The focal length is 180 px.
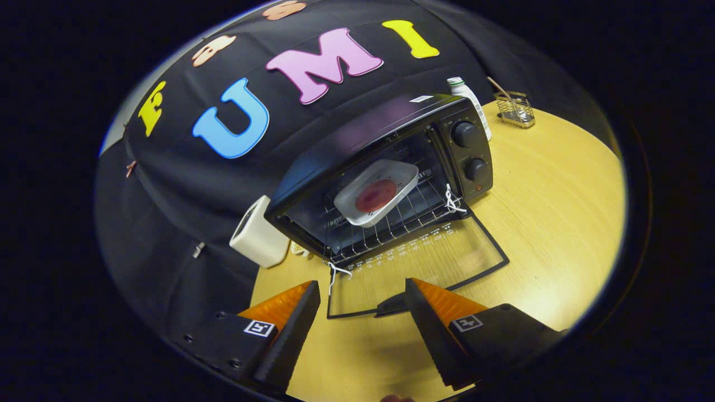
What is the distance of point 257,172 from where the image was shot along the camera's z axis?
63.9cm

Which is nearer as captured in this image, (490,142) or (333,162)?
(333,162)

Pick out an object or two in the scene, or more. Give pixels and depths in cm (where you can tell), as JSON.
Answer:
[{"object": "cream-coloured boxy appliance", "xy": [258, 232], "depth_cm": 44.1}, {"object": "wire rack", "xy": [391, 223]}, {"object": "small wire basket", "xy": [515, 109]}, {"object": "green cap", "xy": [456, 81]}, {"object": "white tray", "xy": [377, 192], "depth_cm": 31.9}, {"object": "toaster oven", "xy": [357, 133], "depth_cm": 25.5}]

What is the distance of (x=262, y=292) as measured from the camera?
459mm

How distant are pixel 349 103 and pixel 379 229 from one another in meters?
0.539

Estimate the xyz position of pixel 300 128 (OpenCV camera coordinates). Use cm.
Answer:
(-22.5, -33.4, 57.8)

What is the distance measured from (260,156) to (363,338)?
0.725 metres

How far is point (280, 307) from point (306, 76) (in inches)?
28.39

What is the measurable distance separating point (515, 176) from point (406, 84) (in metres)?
0.560

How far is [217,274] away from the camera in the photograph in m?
0.540

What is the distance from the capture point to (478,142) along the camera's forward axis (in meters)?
0.186

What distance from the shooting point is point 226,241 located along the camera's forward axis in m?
0.656

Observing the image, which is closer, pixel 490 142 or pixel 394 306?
pixel 394 306

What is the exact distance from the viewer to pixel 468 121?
0.175 metres

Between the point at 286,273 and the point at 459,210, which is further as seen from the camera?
the point at 286,273

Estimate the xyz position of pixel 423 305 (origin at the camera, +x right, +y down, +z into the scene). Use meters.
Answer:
(0.039, 0.070, 0.095)

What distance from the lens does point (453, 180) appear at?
0.238m

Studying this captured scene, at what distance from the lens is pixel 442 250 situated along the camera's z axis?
263 millimetres
